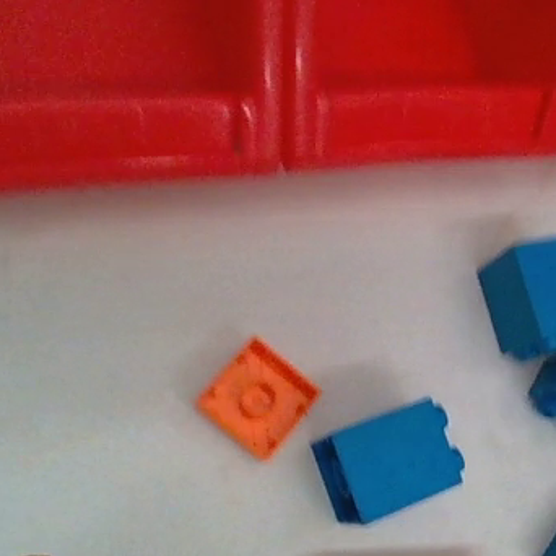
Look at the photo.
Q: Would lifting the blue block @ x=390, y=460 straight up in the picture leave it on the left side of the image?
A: No.
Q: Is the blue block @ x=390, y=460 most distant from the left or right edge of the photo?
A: Left.
